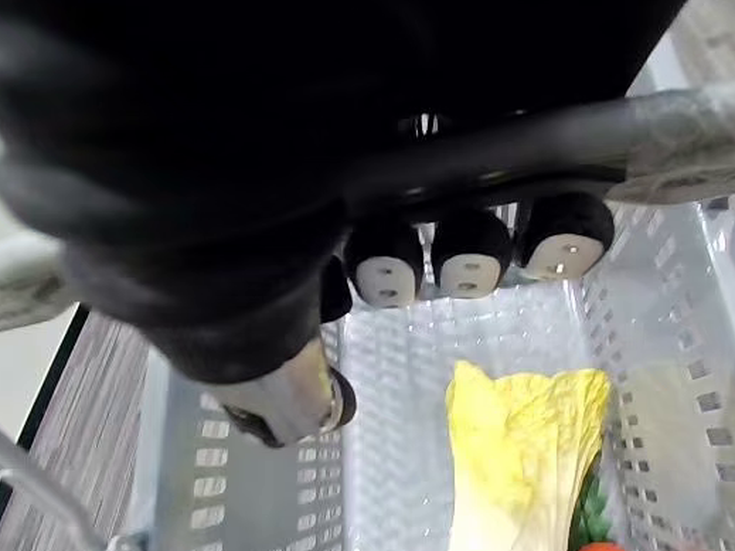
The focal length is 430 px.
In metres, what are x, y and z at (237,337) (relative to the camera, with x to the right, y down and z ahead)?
(-0.020, 0.010, 0.068)

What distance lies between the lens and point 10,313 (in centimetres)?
8.9

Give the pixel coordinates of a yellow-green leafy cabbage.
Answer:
[510, 470]

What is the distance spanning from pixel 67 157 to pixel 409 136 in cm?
4.7

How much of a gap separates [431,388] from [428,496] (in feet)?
0.267

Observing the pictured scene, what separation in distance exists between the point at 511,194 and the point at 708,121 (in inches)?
1.15

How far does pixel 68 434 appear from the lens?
1269 millimetres

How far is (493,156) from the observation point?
0.229 feet

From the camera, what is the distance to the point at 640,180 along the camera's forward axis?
6.9 centimetres

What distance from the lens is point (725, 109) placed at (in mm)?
62

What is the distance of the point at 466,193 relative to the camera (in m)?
0.075

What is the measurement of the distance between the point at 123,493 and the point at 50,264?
119.8 centimetres

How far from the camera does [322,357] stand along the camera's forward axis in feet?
0.290

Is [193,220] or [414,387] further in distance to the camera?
[414,387]

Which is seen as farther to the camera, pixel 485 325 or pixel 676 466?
pixel 485 325

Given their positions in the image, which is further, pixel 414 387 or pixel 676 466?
pixel 414 387

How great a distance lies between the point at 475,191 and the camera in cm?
7.4

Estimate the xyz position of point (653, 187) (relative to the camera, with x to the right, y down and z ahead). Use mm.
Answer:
(48, -15, 71)
